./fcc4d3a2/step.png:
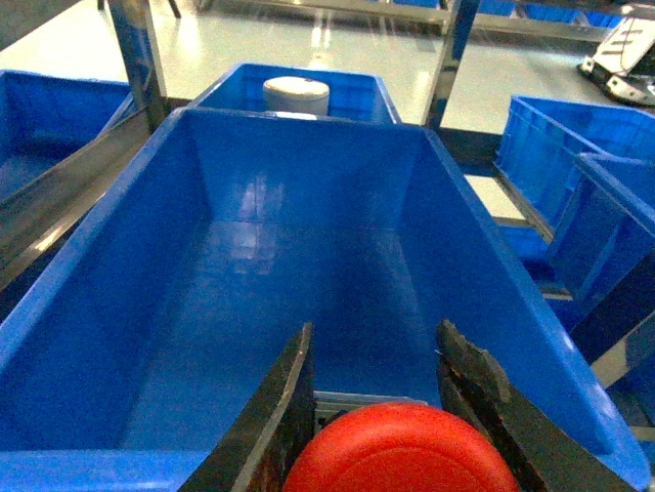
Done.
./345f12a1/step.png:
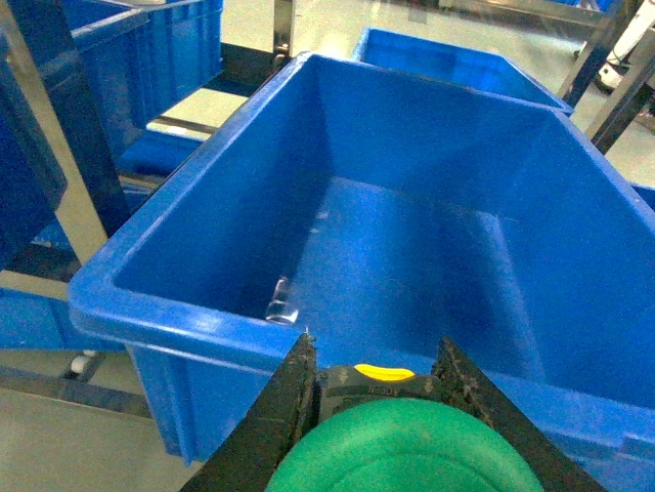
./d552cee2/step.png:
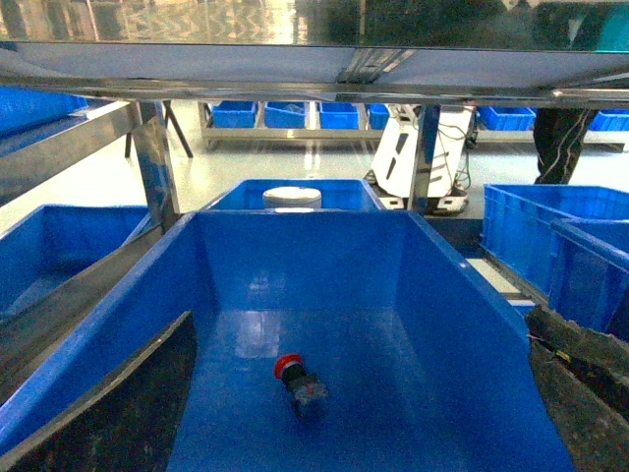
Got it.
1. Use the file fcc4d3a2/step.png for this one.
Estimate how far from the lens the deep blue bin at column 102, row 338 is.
Looks like 12.8 in.
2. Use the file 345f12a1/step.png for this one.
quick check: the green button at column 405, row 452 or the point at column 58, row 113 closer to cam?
That would be the green button at column 405, row 452.
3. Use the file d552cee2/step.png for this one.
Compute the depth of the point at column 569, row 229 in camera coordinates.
Estimated at 22.7 in.
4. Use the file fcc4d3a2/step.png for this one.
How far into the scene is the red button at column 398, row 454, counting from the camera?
Somewhere near 2.5 in.
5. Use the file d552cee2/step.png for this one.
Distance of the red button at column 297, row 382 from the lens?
Depth: 17.5 in.
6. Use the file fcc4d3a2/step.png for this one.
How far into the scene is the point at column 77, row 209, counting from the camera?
Its depth is about 26.8 in.
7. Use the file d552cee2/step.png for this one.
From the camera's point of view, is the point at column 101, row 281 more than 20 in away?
yes
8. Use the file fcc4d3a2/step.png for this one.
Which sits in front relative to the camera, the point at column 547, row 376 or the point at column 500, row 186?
It's the point at column 547, row 376.
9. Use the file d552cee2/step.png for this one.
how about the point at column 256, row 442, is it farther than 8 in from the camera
yes
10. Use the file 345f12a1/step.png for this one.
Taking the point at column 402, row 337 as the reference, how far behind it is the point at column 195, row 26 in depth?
The gap is 14.3 in.
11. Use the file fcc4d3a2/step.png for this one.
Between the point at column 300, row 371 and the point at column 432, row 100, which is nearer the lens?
The point at column 300, row 371 is the nearer one.
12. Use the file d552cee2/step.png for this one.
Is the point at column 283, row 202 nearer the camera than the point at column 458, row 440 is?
no
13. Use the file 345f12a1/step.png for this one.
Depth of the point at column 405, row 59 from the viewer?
Maybe 36.2 in.
